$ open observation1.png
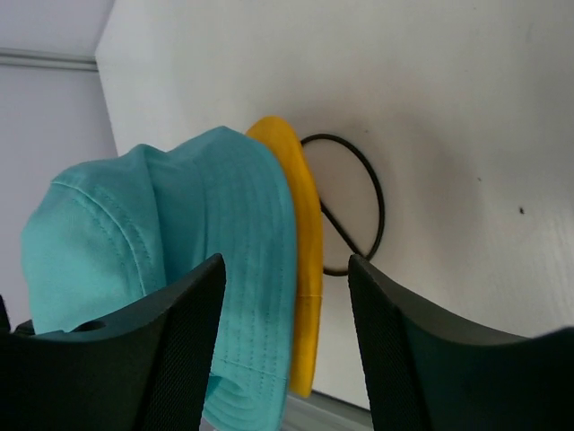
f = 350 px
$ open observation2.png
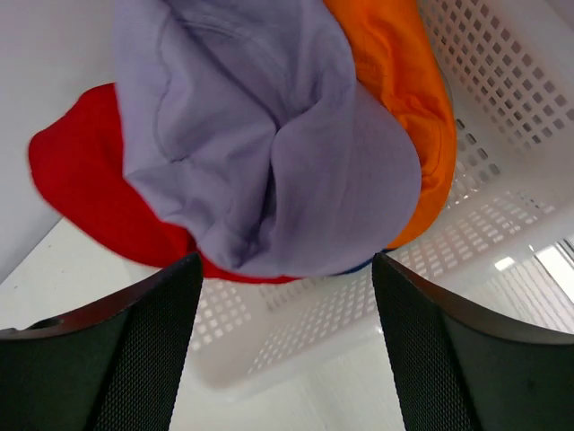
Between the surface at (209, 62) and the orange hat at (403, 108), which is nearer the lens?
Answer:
the surface at (209, 62)
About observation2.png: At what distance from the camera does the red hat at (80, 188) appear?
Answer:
28.5cm
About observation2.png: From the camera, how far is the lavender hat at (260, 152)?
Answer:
21.0cm
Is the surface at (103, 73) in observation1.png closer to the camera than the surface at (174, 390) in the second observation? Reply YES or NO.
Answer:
NO
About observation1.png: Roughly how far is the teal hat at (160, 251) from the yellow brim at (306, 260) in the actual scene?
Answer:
7.4cm
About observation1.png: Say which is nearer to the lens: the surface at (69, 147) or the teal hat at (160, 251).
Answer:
the teal hat at (160, 251)
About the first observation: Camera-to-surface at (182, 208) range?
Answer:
18.7cm
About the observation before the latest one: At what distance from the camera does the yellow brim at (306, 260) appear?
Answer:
18.8cm
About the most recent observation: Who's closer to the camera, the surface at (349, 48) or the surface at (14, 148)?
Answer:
the surface at (349, 48)
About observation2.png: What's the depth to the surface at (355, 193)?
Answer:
21.8cm
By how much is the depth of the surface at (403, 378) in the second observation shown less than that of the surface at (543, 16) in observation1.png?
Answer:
8.8cm
